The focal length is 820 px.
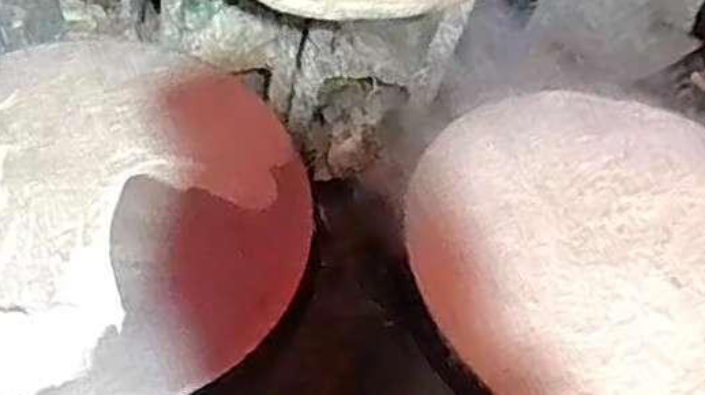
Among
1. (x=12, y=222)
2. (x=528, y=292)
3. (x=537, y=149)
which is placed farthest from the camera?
(x=537, y=149)

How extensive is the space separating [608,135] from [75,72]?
510 millimetres

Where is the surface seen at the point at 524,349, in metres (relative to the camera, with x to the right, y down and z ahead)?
(0.127, 0.116, 0.674)

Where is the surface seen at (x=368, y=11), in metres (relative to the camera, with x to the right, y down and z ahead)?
(0.015, -0.207, 0.921)

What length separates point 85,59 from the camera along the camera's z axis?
749 millimetres

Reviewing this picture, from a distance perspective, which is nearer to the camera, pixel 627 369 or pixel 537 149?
pixel 627 369

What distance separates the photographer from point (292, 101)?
1.194 metres

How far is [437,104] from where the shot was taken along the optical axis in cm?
119.1

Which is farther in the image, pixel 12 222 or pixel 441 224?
pixel 441 224

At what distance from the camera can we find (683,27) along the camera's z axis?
1.980m

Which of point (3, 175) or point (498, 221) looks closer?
point (3, 175)

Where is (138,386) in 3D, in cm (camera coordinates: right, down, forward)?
(-15.5, 13.7, 58.3)

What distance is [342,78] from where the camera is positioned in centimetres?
117.0

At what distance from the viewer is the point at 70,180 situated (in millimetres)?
666

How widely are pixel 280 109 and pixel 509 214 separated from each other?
0.541 metres

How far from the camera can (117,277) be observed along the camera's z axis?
62.1 cm

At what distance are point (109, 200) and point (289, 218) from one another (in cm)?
15.1

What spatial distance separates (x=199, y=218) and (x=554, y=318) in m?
0.292

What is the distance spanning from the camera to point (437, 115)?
1.198 m

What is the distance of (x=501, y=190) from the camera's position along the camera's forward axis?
30.13 inches

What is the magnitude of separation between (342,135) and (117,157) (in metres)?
0.569

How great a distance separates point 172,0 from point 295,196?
1.560 ft

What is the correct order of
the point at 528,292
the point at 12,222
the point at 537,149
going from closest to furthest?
1. the point at 12,222
2. the point at 528,292
3. the point at 537,149
